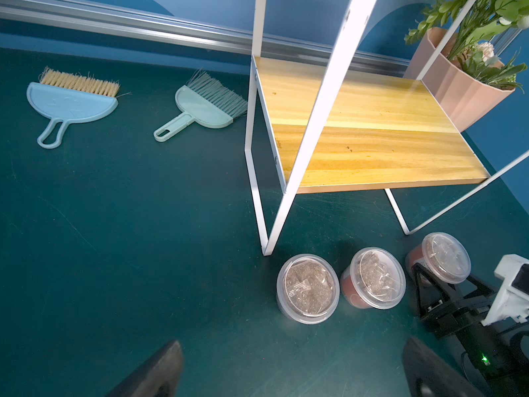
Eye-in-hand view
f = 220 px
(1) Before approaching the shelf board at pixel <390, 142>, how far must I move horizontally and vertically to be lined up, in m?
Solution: 0.120 meters to the right, 0.038 meters up
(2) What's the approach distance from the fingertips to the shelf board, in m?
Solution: about 0.216 meters
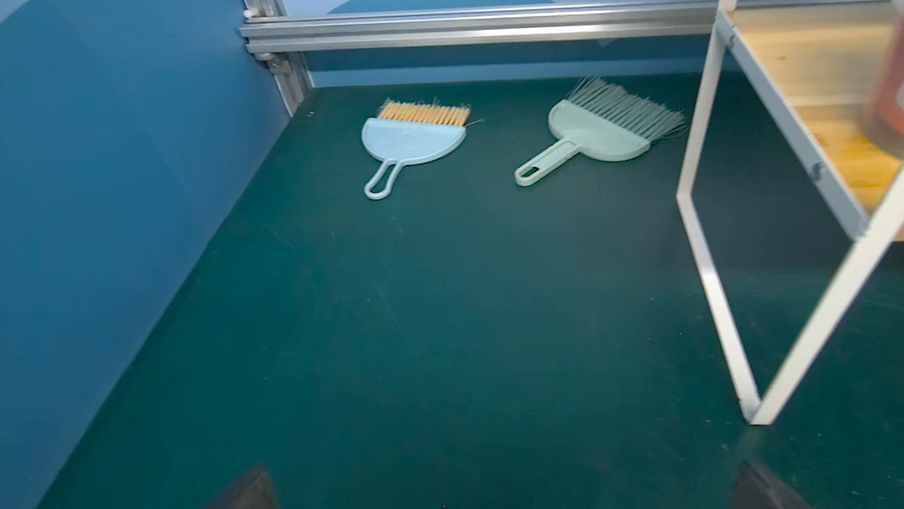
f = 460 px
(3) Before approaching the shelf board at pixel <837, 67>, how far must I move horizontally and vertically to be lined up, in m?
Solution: 0.177 meters to the right, 0.040 meters up
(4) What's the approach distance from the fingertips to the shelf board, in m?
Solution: about 0.184 meters
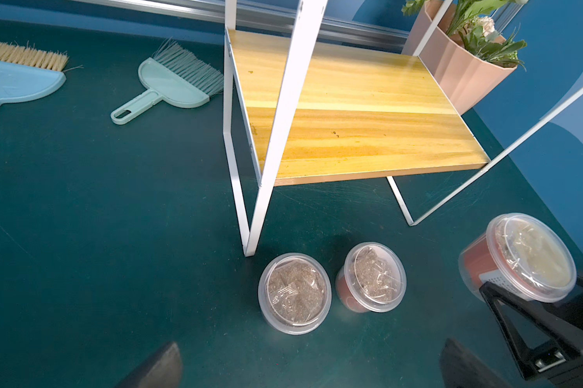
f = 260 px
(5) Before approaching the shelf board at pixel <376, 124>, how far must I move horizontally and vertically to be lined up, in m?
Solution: 0.072 meters to the right, 0.022 meters up
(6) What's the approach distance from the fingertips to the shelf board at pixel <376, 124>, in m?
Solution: about 0.225 meters
